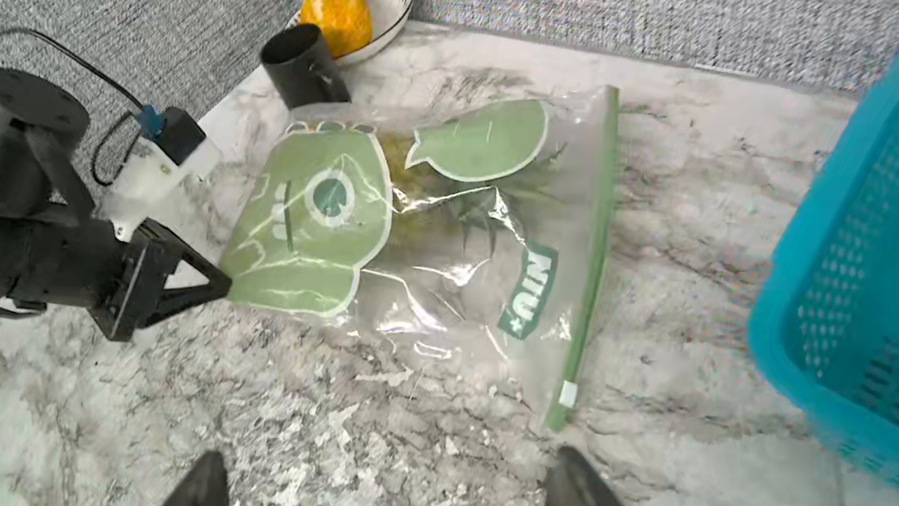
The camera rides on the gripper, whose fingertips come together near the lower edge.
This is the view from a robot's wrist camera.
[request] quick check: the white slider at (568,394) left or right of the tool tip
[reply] right
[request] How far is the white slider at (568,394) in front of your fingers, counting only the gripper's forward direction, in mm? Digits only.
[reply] 203
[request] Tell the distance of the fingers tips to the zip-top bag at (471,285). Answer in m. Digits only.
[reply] 0.32
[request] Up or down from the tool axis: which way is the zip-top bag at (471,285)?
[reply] down
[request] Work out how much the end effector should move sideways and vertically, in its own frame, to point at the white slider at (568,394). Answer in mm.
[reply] right by 120; down by 198
